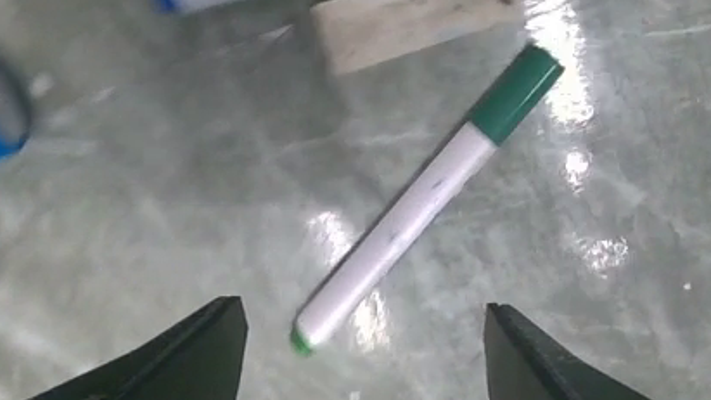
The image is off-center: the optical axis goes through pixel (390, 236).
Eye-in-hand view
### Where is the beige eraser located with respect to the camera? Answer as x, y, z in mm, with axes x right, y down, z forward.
(7, -62, 186)

